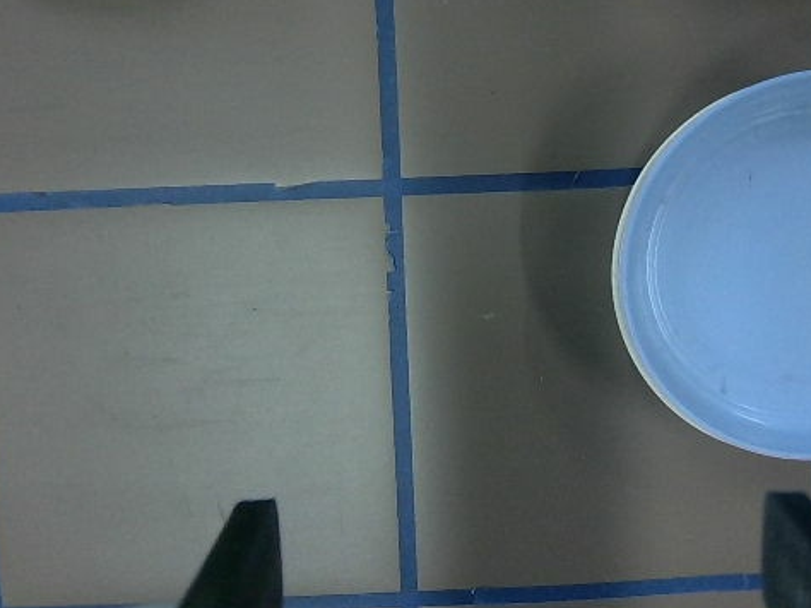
Input: Left or right: where is the blue plate seen at column 805, row 250 relative to the jaws?
a) right
b) left
Output: a
Input: To center the gripper's aim on the blue plate seen at column 805, row 250, which vertical direction in the camera picture?
a) down
b) up
Output: b
Input: Forward distance along the gripper's axis, fingertips to the blue plate seen at column 805, row 250?
a) 182 mm
b) 280 mm
Output: b
